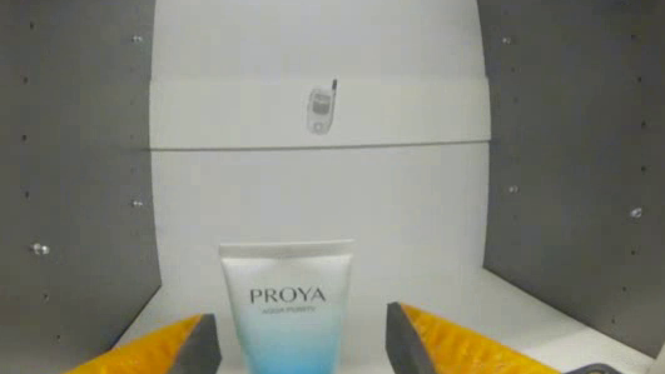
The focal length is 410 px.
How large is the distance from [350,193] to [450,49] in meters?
0.22

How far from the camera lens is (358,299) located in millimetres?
433

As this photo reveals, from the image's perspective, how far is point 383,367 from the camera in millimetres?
277

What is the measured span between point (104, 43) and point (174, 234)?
0.24m

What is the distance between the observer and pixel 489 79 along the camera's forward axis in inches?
16.79

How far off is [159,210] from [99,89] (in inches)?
7.37

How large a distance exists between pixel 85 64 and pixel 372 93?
0.29 metres

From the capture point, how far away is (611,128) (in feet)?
0.82

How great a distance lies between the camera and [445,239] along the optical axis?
0.46 m

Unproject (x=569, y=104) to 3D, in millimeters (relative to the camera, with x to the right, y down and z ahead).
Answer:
(208, -71, 299)

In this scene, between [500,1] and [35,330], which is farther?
[500,1]

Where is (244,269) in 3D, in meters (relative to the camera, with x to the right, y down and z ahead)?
(-0.034, 0.038, 0.153)

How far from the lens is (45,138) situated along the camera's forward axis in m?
0.19

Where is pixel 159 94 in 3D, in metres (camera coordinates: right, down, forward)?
(-0.186, -0.108, 0.389)

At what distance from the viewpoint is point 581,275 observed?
293 millimetres

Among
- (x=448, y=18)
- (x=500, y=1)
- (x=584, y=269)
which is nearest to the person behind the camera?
(x=584, y=269)

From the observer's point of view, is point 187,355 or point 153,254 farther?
point 153,254

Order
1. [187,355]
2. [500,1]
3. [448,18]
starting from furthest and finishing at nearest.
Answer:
[448,18]
[500,1]
[187,355]

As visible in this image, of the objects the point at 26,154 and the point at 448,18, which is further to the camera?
the point at 448,18

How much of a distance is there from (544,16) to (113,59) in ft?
1.29

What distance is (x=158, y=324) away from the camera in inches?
13.29

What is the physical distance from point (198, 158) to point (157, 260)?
143 millimetres

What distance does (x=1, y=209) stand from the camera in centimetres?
14.9
